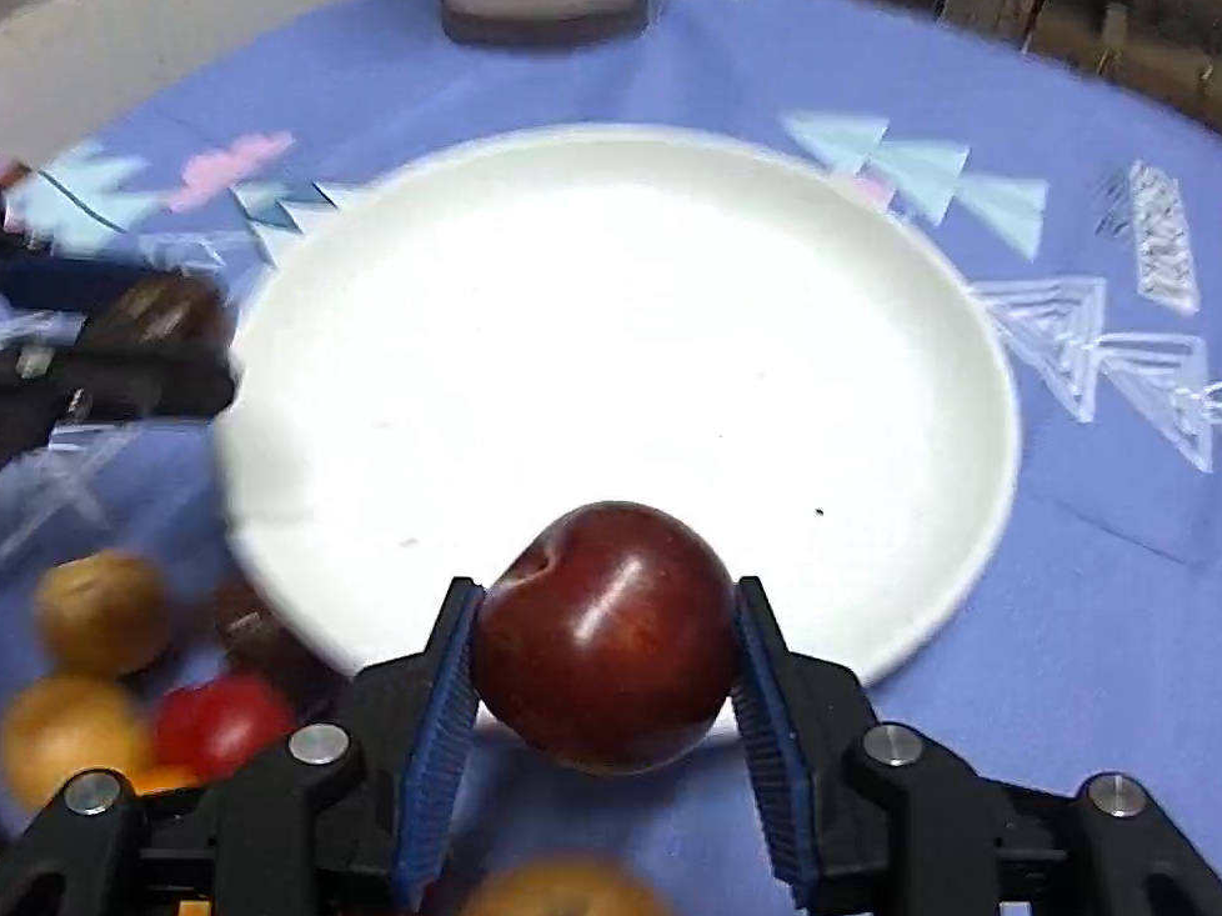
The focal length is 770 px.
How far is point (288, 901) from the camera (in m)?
0.051
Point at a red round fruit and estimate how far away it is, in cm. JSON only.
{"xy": [602, 639], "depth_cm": 10.4}
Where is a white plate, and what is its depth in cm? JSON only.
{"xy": [540, 324], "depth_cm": 28.1}
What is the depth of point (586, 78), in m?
0.455
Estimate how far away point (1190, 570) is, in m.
0.210
